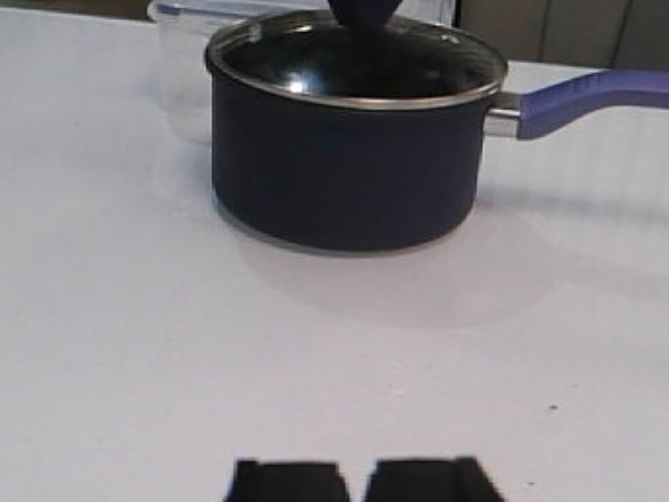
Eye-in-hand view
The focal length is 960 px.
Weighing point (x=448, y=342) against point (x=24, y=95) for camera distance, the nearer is point (x=448, y=342).
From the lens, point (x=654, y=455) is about 399 mm away.
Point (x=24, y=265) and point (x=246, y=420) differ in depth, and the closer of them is point (x=246, y=420).
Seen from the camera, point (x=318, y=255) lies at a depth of 524 mm.
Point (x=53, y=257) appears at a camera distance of 497 mm.
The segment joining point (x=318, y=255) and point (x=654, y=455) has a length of 206 mm.
